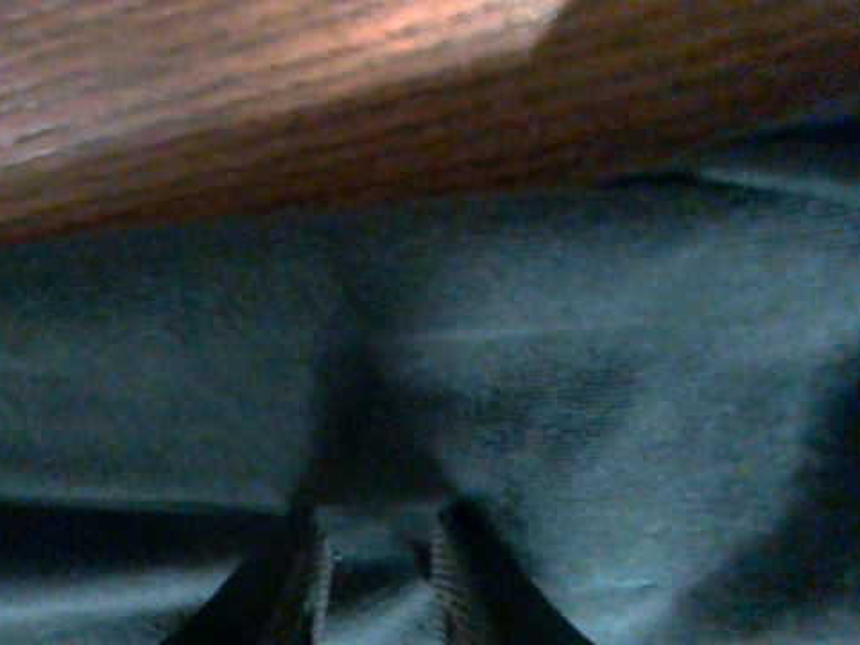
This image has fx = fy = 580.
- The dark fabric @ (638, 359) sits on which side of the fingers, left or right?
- Right.
